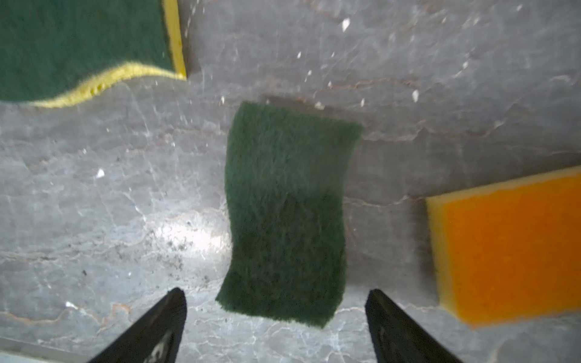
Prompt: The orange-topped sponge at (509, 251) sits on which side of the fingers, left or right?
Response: Looks like right.

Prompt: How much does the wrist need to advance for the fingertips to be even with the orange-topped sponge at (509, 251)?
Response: Close to 24 mm.

